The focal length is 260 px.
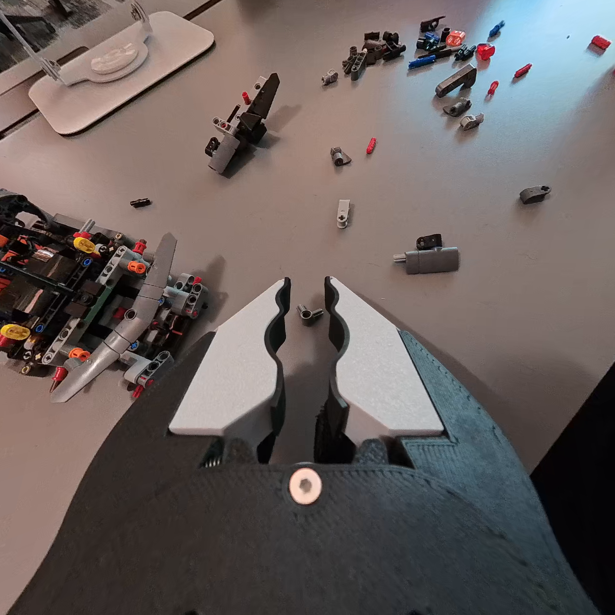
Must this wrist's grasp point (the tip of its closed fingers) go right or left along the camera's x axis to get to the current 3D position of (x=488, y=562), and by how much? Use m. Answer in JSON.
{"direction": "right", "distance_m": 0.028}

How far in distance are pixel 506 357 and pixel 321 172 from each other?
190mm

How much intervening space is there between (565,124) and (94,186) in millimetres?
416

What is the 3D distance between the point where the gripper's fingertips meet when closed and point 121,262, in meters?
0.132

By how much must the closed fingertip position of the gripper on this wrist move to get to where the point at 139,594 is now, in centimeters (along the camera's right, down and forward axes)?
(-2.5, 5.7, -11.4)

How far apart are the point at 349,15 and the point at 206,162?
0.261 m

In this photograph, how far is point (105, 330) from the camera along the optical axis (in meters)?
0.179

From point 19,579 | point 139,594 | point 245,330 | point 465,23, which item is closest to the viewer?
point 139,594

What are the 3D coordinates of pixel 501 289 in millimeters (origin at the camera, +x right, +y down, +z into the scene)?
(121, -11, 161)

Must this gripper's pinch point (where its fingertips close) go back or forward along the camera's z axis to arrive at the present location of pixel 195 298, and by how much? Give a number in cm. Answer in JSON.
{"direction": "forward", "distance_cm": 2.1}

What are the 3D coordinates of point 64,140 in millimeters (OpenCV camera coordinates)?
(-278, -191, 296)

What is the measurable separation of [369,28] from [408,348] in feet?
1.268

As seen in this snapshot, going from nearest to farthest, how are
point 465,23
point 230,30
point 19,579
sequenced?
point 19,579 < point 465,23 < point 230,30

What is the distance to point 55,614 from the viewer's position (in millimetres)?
36

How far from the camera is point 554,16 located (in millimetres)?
249

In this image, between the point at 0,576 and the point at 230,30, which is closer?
the point at 0,576

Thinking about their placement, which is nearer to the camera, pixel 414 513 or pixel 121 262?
pixel 414 513

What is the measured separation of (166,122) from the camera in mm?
280

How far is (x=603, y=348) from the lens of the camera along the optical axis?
0.461 feet

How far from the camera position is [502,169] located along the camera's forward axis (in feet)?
0.635

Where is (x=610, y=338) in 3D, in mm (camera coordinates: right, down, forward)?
(166, 17, 142)

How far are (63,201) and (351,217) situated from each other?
28.4 centimetres

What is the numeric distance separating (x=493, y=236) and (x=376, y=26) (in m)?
0.293

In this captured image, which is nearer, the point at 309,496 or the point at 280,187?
the point at 309,496

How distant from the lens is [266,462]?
144 millimetres

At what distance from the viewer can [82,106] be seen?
308 millimetres

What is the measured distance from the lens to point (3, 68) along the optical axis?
225.0 centimetres
